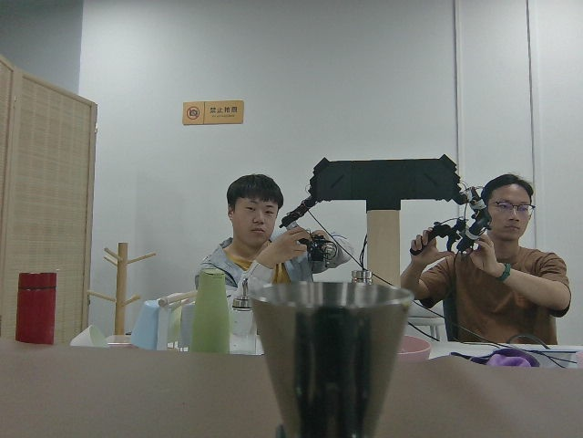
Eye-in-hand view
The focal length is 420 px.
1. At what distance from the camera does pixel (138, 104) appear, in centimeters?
approx. 279.6 centimeters
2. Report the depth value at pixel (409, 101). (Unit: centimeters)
approx. 258.8 centimeters
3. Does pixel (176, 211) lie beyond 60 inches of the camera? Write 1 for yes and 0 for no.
1
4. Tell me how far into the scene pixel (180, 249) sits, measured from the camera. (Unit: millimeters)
approx. 2677 millimeters
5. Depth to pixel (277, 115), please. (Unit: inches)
approx. 105.5 inches
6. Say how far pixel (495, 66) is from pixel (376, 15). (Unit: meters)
approx. 0.787 meters
